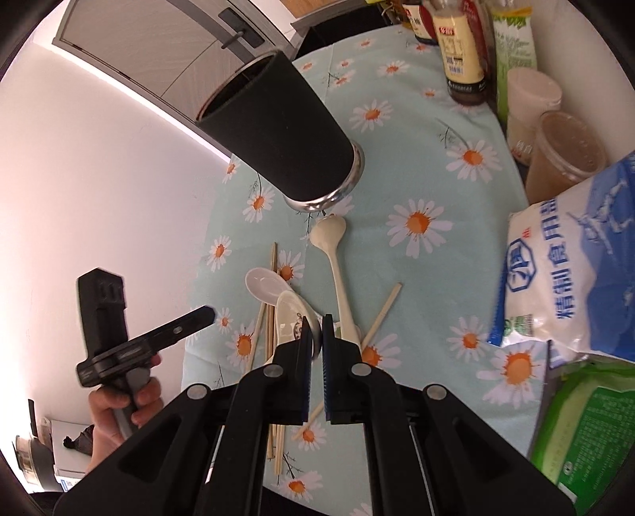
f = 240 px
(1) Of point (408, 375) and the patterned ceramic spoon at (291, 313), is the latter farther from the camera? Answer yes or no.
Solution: no
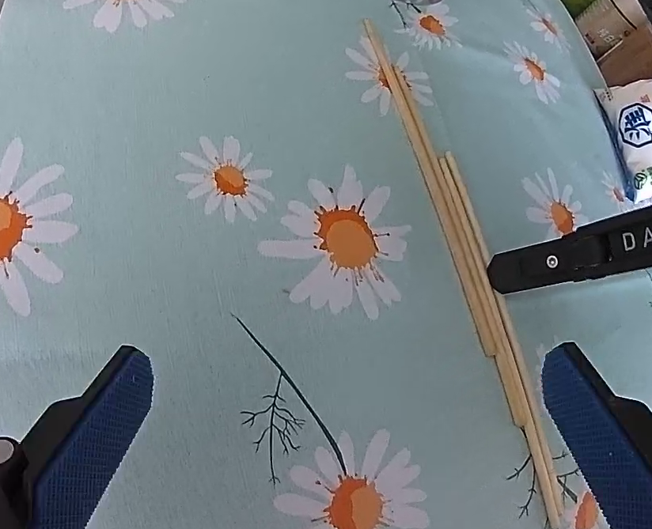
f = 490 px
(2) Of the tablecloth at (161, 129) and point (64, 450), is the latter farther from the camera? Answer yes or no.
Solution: no
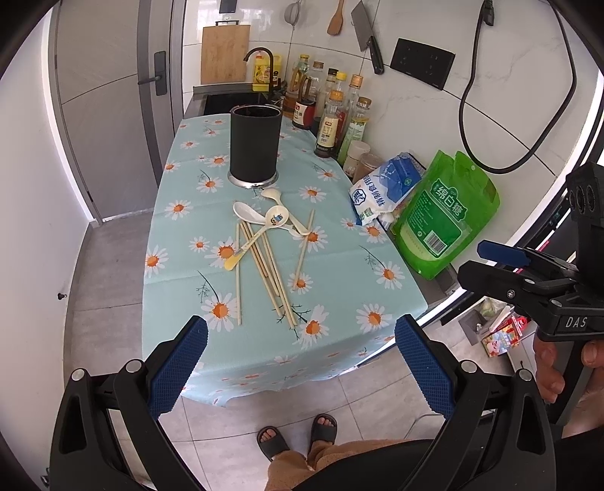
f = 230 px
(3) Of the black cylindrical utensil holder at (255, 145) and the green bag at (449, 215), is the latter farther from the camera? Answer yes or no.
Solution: no
